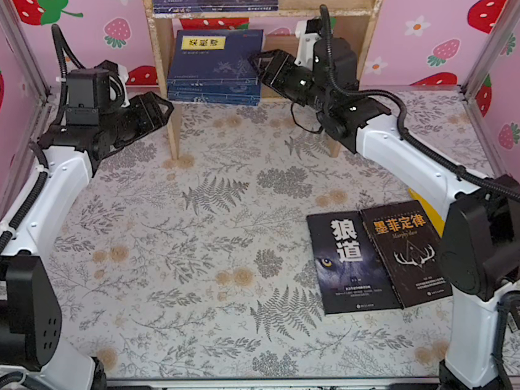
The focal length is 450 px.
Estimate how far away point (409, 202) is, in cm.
101.0
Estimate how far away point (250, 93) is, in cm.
89.5
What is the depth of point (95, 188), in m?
1.048
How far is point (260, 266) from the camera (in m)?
0.921
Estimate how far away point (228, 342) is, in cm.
83.1
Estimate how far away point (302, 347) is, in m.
0.819
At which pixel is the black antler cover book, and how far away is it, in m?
(399, 233), 0.944 m
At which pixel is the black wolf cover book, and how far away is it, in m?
(352, 278), 0.886 m
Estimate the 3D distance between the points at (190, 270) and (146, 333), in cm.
14.1
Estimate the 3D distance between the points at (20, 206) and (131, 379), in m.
0.458
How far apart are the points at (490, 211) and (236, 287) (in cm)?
50.1
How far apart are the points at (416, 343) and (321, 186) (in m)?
0.366
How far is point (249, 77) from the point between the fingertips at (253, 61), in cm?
3.3
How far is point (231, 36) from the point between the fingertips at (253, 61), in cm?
10.2
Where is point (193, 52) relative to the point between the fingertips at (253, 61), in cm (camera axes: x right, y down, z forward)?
-12.2, -3.0, 6.6
